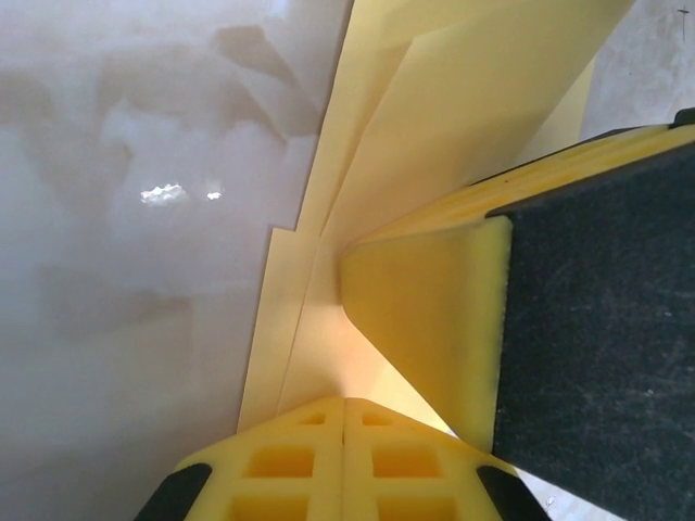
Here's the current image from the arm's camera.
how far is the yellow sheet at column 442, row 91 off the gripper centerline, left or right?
2.3 cm right
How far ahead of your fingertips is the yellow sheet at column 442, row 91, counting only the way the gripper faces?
3.9 cm
